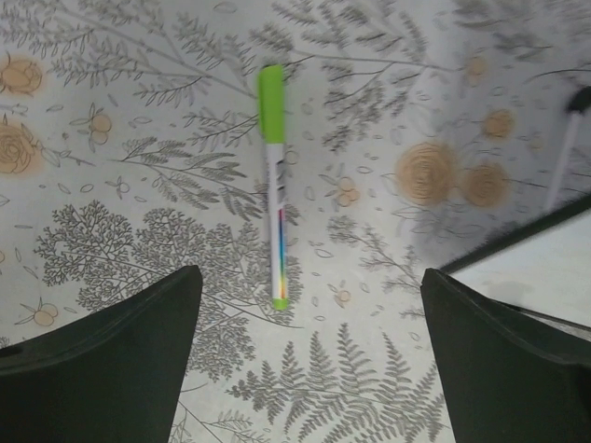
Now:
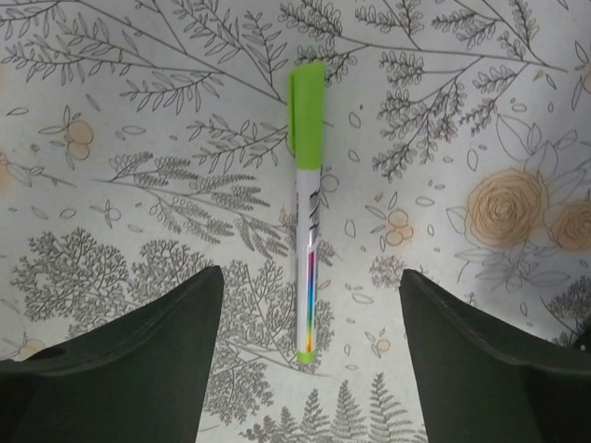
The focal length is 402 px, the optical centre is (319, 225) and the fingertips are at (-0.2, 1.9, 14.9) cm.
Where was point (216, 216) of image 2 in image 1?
[205, 187]
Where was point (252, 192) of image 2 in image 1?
[232, 166]
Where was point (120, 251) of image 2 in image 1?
[127, 219]
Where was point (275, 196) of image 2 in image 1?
[250, 169]
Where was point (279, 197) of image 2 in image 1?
[253, 170]
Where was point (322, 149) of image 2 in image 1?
[284, 131]
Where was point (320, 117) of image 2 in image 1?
[281, 107]
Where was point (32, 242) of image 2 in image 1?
[55, 213]
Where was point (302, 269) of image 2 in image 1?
[273, 226]
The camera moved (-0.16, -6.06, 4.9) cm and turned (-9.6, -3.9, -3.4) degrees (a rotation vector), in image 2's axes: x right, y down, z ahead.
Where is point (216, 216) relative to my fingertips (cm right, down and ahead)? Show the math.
In image 1: (205, 187)
Lens distortion: small
Corrected for the turn = (205, 187) rotated by (9.6, 3.9, 3.4) degrees = (235, 112)
Disparity in y = 112 - 216 = -104 px
Pixels from centre = 112 - 225 = -113 px
Depth = (focal length · move down - pixels from centre · move ahead) / disparity = (402 · (-6.06) - (-113) · 4.9) / (-104) = (-2436.12 - (-553.7)) / (-104) = -1882.42 / (-104) = 18.1 cm
Right of the camera = (x - centre x) · depth / focal length = (216 - 319) · 18.1 / 402 = -4.6 cm
Down from the camera = (y - centre y) · depth / focal length = (216 - 225) · 18.1 / 402 = -0.4 cm
Offset = (right, down, depth) - fingertips = (-4.6, -0.4, 18.1) - (-0.2, 1.9, 14.9) = (-4.4, -2.3, 3.2) cm
Between the fingers? no
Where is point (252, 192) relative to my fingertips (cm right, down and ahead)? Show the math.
In image 1: (232, 166)
Lens distortion: small
Corrected for the turn = (232, 166) rotated by (9.6, 3.9, 3.4) degrees = (263, 91)
Disparity in y = 91 - 192 = -101 px
Pixels from centre = 91 - 225 = -134 px
Depth = (focal length · move down - pixels from centre · move ahead) / disparity = (402 · (-6.06) - (-134) · 4.9) / (-101) = (-2436.12 - (-656.6)) / (-101) = -1779.52 / (-101) = 17.6 cm
Right of the camera = (x - centre x) · depth / focal length = (252 - 319) · 17.6 / 402 = -2.9 cm
Down from the camera = (y - centre y) · depth / focal length = (192 - 225) · 17.6 / 402 = -1.4 cm
Offset = (right, down, depth) - fingertips = (-2.9, -1.4, 17.6) - (-0.2, 1.9, 14.9) = (-2.7, -3.3, 2.7) cm
Between the fingers? no
